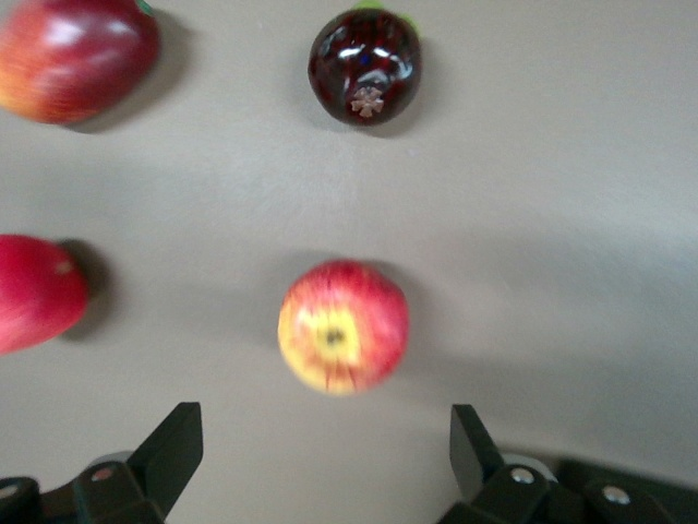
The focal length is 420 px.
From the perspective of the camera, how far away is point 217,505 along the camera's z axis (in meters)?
0.32

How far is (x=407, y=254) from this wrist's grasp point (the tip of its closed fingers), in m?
0.13

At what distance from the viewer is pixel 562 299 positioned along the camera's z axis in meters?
0.26

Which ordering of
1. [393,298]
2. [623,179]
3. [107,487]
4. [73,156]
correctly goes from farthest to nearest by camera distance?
[73,156], [623,179], [393,298], [107,487]

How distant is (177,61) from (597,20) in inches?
10.10

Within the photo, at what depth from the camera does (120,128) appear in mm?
290

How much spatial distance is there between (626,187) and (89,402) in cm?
40.0

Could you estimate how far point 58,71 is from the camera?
23.9 cm

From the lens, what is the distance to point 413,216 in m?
0.27

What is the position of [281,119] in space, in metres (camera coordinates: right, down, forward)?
(-0.045, -0.094, 0.271)

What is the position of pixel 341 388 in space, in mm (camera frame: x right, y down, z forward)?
(-6, 64, 222)

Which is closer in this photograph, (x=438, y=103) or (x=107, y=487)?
(x=107, y=487)

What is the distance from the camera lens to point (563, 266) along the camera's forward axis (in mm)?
255

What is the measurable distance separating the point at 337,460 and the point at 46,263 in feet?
0.76

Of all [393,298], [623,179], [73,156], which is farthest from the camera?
[73,156]

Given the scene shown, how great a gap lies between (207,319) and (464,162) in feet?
0.66

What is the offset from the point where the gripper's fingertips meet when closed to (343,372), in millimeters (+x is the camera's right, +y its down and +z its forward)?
(5, -7, 54)

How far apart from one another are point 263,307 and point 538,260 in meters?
0.18

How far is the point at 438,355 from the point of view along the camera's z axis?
0.27m

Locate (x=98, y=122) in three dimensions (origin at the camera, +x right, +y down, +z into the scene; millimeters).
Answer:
(-177, -100, 292)

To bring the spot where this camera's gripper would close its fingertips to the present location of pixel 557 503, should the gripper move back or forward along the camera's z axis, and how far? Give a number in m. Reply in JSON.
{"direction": "back", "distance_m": 0.064}

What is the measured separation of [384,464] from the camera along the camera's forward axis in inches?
11.43

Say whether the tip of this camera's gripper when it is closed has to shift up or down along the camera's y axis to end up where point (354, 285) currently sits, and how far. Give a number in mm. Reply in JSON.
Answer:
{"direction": "up", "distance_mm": 53}

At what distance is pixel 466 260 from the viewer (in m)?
0.26

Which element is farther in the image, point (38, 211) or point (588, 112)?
point (38, 211)

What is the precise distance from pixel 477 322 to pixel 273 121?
183mm

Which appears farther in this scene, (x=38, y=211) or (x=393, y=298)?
(x=38, y=211)
